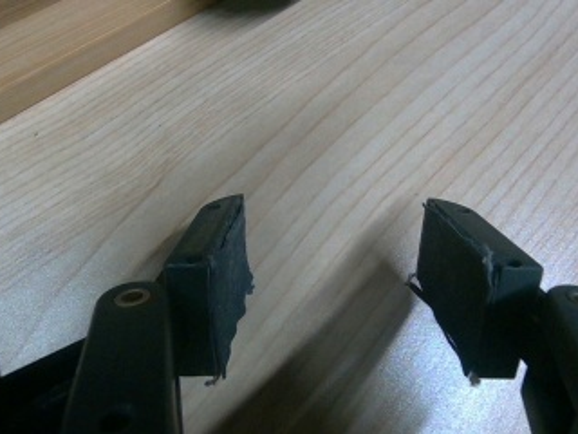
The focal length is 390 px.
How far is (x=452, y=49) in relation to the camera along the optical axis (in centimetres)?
14.4

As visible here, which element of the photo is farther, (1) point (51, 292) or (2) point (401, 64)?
(2) point (401, 64)

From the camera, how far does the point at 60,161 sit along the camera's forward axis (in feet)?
0.38

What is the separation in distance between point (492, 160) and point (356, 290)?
0.07 metres

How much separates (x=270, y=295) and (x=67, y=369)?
0.05 m

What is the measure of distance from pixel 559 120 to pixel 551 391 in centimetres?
11.1

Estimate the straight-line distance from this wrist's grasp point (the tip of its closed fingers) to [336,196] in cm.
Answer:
1.4

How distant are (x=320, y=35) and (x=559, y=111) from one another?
0.296ft

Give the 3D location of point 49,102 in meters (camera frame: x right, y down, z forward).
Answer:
(-0.074, -0.036, 0.122)

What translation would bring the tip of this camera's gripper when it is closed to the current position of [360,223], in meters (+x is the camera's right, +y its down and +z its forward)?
(0.008, -0.005, 0.003)

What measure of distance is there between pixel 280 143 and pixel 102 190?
2.14 inches

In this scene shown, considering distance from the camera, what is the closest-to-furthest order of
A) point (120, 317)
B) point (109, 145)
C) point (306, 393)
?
point (120, 317) → point (306, 393) → point (109, 145)

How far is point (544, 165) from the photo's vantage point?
12.9cm

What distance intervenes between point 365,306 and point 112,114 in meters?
0.10

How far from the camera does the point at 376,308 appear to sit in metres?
0.11

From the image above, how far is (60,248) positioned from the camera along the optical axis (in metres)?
0.11

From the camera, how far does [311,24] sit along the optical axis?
143 mm

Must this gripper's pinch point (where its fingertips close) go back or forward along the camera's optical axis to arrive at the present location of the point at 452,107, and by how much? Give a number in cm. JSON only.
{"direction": "forward", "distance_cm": 2.2}

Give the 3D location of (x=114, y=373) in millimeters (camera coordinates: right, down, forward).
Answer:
(-23, 21, 52)

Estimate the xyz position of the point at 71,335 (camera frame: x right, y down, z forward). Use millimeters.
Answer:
(-54, 30, 98)

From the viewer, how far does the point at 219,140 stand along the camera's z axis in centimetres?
12.2

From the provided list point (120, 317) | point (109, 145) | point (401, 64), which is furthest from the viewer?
point (401, 64)

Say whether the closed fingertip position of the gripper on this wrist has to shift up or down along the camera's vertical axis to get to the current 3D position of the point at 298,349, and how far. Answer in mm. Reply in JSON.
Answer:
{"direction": "down", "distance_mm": 28}

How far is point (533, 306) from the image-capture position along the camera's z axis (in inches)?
2.70

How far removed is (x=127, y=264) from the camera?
0.346 feet

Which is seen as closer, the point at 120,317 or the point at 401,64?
the point at 120,317

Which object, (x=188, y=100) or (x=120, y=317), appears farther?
(x=188, y=100)
